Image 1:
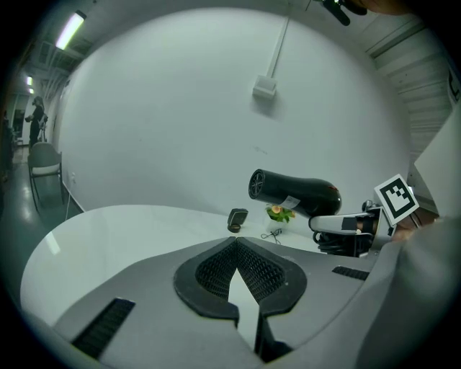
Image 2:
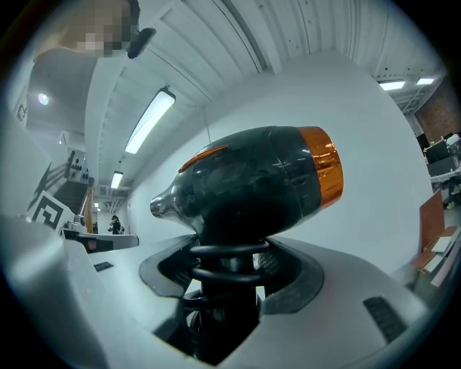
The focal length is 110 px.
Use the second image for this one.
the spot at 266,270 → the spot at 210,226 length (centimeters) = 6.9
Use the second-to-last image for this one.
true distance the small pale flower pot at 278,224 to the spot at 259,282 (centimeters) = 38.6
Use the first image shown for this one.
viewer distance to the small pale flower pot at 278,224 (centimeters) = 40.9
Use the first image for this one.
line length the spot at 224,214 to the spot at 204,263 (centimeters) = 42.8
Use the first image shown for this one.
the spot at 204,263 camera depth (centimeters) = 6.3
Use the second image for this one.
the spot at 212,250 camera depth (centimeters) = 7.9
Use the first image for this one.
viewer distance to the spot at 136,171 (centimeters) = 46.5
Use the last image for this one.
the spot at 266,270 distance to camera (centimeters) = 8.4
